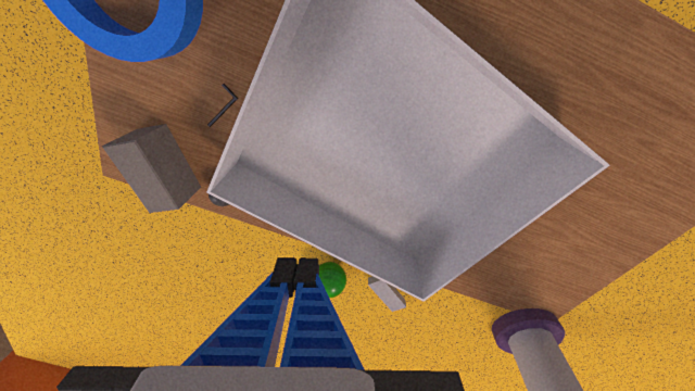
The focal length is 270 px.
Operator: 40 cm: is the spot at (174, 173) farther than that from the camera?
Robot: no
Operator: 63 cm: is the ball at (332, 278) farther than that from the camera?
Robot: no
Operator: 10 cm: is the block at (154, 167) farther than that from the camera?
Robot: yes
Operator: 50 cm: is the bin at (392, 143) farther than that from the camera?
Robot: no
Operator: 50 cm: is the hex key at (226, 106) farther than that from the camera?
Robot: no
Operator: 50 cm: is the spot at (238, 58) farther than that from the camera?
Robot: no
